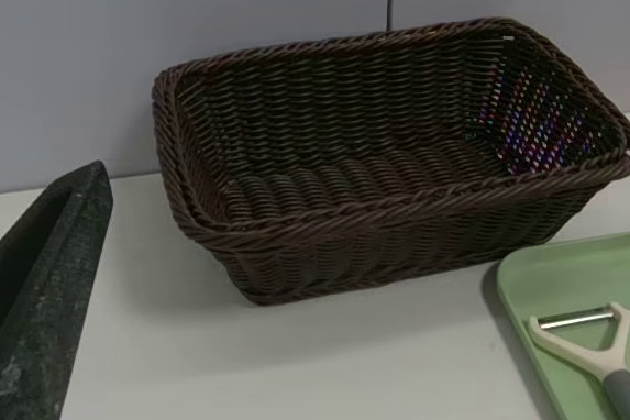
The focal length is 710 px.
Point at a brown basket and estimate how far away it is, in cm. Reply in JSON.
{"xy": [378, 155], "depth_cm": 59.0}
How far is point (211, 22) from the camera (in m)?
0.53
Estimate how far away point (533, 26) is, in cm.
58.0
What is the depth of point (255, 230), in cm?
39.1
